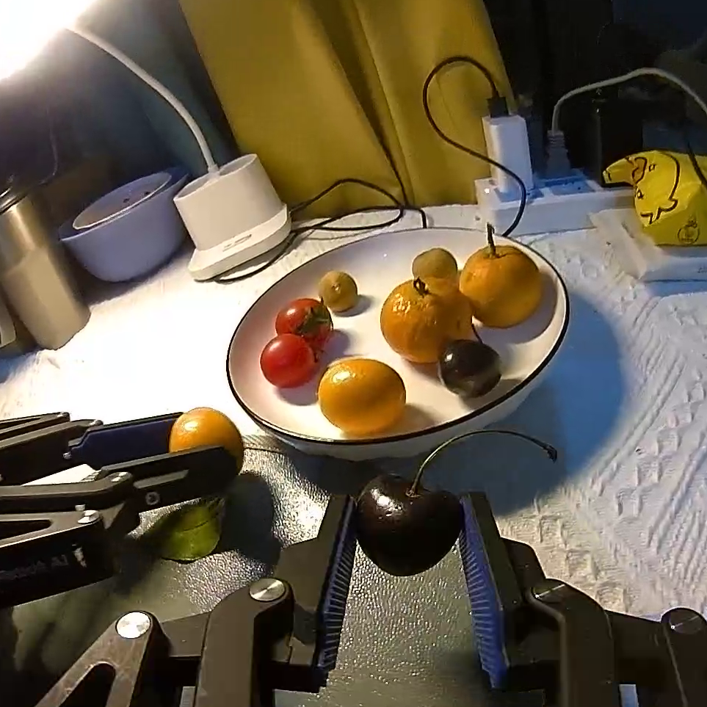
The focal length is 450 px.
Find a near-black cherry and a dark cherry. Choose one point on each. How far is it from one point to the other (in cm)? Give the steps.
Near-black cherry: at (470, 367), depth ≈ 18.7 cm
Dark cherry: at (410, 521), depth ≈ 11.0 cm
Difference across the image ≈ 4.9 cm
Depth difference = 18.7 - 11.0 = 7.7 cm
Total distance = √(difference across the image² + depth difference²) = √(4.9² + 7.7²) = 9.1 cm
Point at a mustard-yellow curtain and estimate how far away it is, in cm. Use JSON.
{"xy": [325, 39], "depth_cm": 27.1}
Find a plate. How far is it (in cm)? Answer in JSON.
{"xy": [549, 347], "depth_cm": 18.4}
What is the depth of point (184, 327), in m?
0.32
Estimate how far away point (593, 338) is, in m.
0.22
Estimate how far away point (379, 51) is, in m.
0.29
